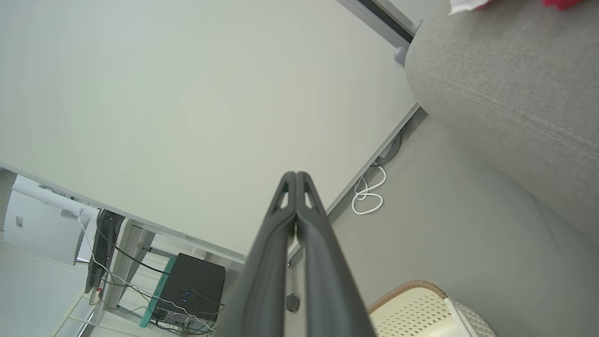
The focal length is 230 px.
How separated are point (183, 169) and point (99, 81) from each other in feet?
1.11

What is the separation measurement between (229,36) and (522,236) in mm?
788

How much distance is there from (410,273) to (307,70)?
61.1 cm

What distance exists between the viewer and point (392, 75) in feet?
2.22

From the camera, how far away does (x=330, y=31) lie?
607 millimetres

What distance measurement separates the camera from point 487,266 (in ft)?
1.44

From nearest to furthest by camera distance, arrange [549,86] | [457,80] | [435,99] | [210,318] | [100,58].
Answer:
[549,86] → [457,80] → [435,99] → [100,58] → [210,318]

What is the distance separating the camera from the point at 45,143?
700 millimetres

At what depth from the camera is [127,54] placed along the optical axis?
59.6 cm

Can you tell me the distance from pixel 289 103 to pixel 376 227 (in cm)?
48.8

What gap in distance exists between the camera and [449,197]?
1.890 feet

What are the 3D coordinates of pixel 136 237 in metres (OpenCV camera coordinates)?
(-0.786, 0.342, 1.108)

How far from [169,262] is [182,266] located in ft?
0.38

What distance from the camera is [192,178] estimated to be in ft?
2.64

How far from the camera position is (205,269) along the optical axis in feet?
7.01

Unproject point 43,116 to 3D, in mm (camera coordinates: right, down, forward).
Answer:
(-767, -154, 657)

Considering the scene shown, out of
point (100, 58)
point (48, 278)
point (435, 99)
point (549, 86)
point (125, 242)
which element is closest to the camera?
point (549, 86)

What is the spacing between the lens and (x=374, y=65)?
2.162ft

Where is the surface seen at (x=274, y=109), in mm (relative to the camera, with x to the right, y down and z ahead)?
(-69, -176, 702)

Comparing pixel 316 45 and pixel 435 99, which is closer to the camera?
pixel 435 99

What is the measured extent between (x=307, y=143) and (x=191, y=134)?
0.37 metres

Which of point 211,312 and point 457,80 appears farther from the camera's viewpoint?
point 211,312

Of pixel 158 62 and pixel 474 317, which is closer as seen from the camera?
pixel 474 317
